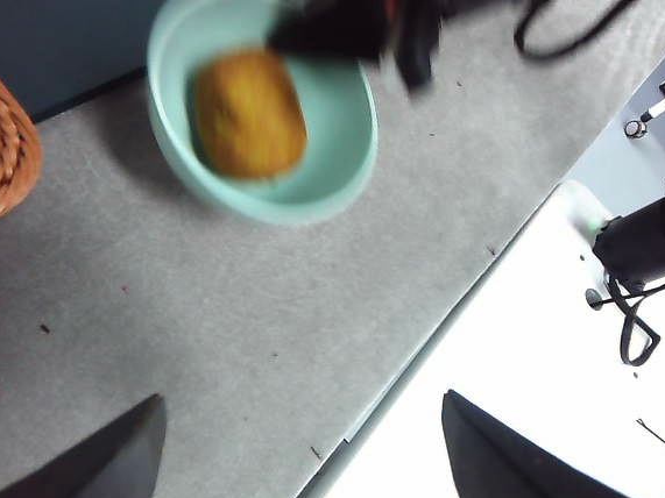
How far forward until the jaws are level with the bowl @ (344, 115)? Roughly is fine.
Roughly 0.24 m.
